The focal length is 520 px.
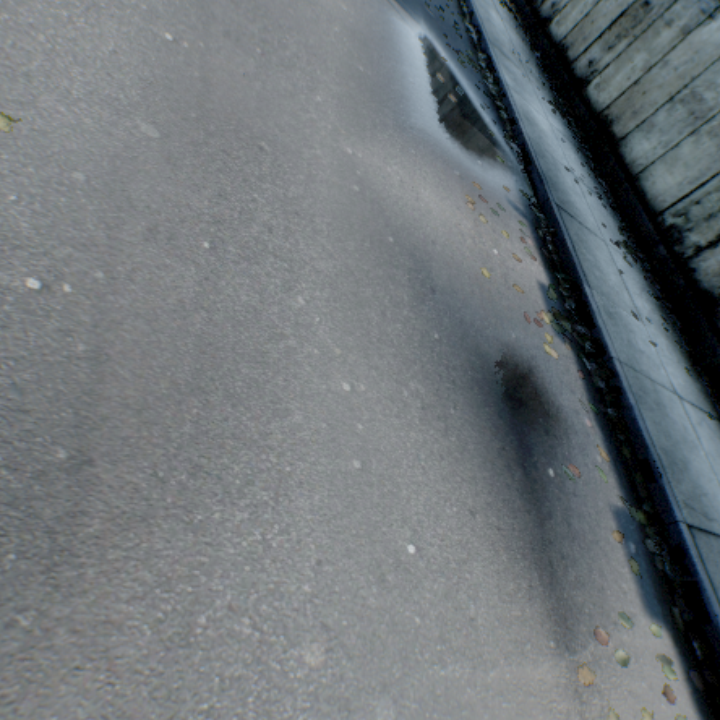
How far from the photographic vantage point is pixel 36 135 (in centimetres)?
279

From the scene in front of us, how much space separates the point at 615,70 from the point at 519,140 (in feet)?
17.1

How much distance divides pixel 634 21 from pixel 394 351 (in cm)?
1260

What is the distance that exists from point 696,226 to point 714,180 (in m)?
0.87

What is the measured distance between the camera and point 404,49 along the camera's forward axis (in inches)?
295

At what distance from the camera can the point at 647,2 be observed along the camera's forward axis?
11275mm

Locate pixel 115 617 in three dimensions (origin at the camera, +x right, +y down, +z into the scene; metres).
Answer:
(-0.87, 0.92, 1.98)

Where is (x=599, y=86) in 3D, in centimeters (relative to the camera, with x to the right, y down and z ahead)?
(569, -650, 1170)

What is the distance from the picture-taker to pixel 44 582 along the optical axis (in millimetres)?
1902

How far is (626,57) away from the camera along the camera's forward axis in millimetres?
11264

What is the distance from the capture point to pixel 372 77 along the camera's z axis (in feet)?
20.1

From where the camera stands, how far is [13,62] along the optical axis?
2.93m

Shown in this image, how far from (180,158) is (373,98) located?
3278mm

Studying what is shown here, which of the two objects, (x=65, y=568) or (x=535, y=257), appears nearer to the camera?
(x=65, y=568)

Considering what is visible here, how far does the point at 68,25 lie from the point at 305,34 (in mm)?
2910

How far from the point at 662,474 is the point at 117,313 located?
500 cm

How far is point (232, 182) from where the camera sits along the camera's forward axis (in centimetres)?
357

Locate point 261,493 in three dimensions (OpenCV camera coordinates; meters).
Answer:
(-0.46, 0.64, 2.56)

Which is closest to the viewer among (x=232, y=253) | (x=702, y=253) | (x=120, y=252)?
(x=120, y=252)

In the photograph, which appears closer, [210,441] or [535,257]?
[210,441]

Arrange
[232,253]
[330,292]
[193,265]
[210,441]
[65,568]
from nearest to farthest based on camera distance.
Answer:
[65,568], [210,441], [193,265], [232,253], [330,292]

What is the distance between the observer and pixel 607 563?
404 cm

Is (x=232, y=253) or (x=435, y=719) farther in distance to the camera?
(x=232, y=253)
